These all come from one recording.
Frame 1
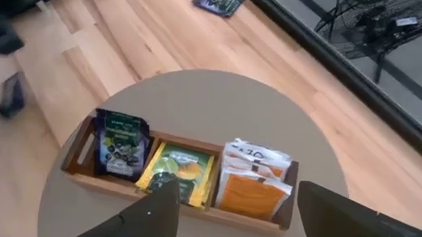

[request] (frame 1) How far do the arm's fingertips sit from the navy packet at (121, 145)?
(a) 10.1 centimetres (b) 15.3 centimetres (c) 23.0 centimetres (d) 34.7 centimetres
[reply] c
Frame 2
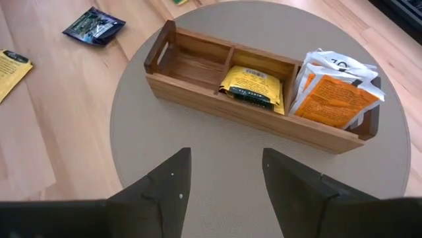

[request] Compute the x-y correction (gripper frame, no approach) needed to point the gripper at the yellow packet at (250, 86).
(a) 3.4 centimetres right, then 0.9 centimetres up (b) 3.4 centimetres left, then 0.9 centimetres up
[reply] a
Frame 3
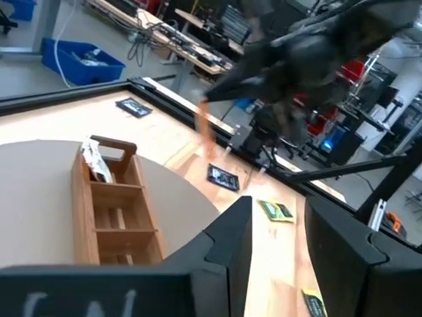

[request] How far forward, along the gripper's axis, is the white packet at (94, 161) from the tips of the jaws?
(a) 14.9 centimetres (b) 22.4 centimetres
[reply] b
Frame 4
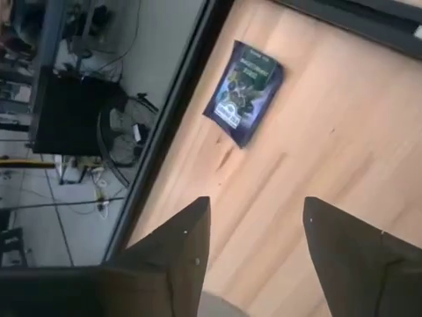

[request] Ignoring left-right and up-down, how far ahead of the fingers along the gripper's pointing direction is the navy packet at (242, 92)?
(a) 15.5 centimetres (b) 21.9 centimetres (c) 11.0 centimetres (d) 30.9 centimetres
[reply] a
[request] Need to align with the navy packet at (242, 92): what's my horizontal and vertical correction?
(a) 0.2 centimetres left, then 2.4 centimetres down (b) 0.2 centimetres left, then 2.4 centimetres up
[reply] b
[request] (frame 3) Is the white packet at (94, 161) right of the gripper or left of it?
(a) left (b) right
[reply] a
